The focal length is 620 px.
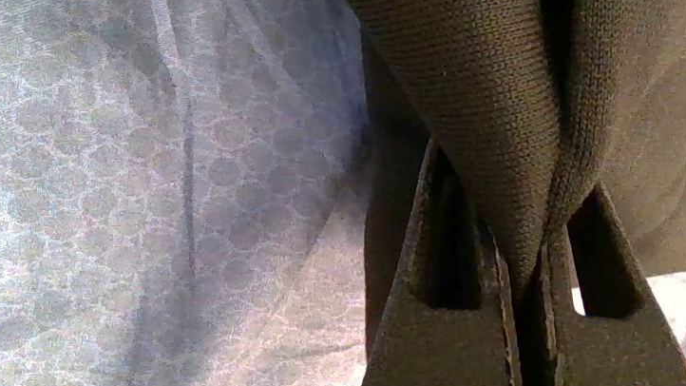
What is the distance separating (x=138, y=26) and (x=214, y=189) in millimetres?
43

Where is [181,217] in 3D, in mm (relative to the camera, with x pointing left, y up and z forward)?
(39, -5, 165)

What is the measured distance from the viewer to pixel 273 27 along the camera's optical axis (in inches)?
6.07

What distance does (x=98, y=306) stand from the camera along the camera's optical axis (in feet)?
0.55

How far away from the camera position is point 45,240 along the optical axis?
155mm

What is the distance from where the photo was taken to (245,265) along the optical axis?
0.18m

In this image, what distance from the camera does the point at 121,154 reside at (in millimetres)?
154

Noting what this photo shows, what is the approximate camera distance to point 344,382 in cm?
21.3

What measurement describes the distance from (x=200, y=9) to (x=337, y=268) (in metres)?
0.08

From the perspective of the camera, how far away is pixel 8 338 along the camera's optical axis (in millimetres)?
160

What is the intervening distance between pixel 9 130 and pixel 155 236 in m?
0.04

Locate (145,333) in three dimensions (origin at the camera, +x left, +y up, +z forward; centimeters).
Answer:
(4.9, -3.5, 17.5)

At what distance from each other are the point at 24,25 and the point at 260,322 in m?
0.10

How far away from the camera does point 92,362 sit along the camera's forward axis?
0.17 metres

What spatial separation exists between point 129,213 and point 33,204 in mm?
19

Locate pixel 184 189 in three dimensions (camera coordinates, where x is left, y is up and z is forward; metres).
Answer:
(0.038, 0.001, 0.163)

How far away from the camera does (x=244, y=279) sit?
0.588ft

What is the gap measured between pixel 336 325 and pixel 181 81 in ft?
0.29
